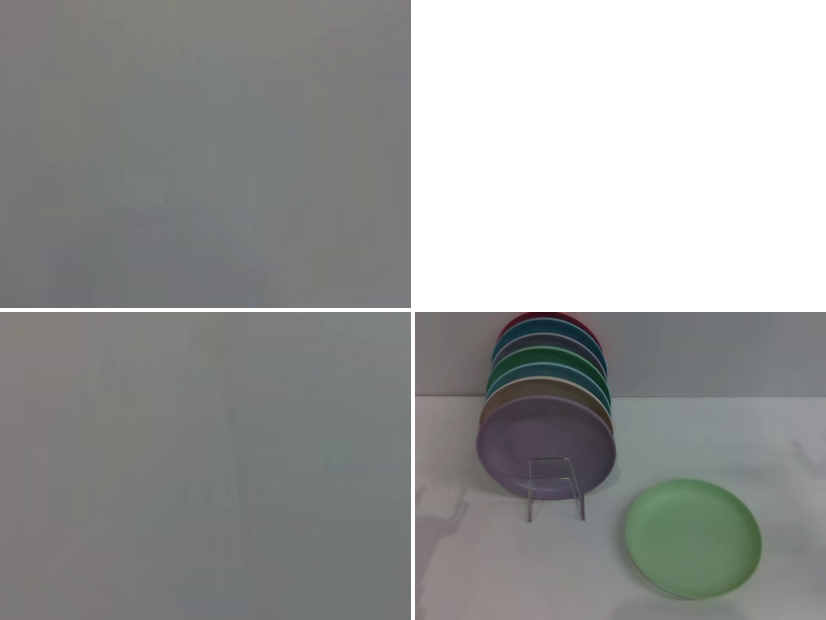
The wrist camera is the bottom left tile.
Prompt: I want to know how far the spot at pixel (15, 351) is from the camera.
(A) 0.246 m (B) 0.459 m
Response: (B)

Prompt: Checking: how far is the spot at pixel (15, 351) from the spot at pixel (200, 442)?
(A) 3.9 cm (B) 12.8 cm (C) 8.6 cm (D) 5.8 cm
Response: (B)

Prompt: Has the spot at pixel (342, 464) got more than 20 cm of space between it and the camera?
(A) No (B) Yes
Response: (B)

